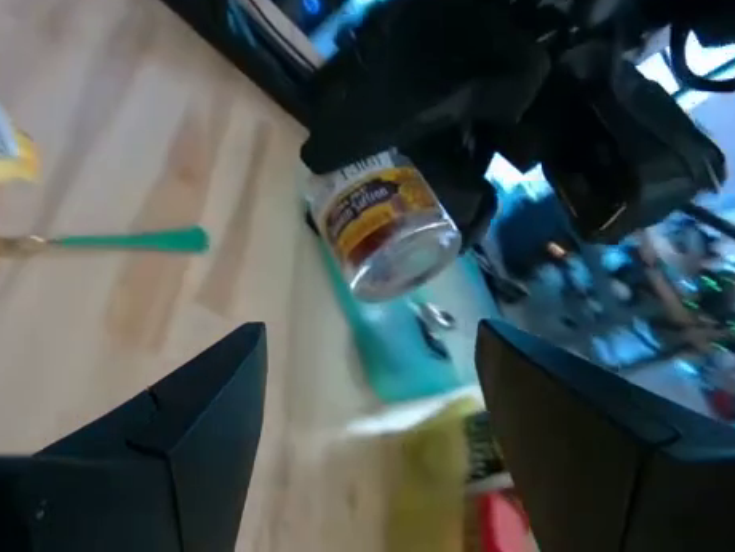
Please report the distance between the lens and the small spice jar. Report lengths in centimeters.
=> 16.6
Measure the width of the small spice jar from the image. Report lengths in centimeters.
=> 3.9
